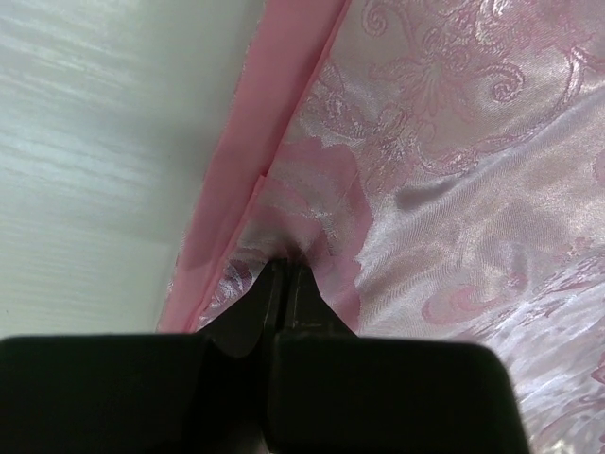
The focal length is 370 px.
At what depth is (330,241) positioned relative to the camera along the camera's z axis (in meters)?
0.14

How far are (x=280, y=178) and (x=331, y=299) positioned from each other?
6.3cm

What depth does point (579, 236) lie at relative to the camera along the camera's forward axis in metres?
0.16

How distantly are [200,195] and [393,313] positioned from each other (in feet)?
0.33

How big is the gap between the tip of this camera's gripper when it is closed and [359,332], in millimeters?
51

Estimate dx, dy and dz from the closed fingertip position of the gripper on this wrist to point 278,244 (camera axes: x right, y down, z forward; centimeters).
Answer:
(-0.3, -1.2, -1.4)

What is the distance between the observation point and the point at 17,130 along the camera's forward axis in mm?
100

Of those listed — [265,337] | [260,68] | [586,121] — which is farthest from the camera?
[586,121]

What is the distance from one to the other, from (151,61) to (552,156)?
13.7 cm

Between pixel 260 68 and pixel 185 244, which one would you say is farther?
pixel 185 244

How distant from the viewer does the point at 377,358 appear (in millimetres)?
32

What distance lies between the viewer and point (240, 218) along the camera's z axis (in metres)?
0.13

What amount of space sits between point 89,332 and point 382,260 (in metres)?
0.12

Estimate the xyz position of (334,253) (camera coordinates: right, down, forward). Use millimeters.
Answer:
(12, 9, 141)

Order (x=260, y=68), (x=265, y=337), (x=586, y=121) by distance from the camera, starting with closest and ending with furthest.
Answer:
(x=265, y=337)
(x=260, y=68)
(x=586, y=121)

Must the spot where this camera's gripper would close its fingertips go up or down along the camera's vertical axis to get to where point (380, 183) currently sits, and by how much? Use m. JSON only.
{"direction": "up", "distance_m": 0.033}

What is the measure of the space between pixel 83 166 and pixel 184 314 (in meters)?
0.07

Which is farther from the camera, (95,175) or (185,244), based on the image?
(185,244)

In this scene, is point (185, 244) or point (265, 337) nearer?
point (265, 337)

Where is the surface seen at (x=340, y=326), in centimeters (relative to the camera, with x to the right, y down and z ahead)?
(0.9, 2.2, 8.6)

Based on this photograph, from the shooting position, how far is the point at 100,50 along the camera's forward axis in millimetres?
93

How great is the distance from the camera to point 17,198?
111mm

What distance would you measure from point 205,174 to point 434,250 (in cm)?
9.5

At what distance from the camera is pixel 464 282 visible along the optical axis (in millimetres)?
165

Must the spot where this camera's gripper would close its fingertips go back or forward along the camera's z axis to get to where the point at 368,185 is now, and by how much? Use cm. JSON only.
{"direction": "back", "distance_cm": 2.3}

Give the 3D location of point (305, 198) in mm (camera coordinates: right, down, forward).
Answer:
(1, -11, 125)

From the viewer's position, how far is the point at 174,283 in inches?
5.59
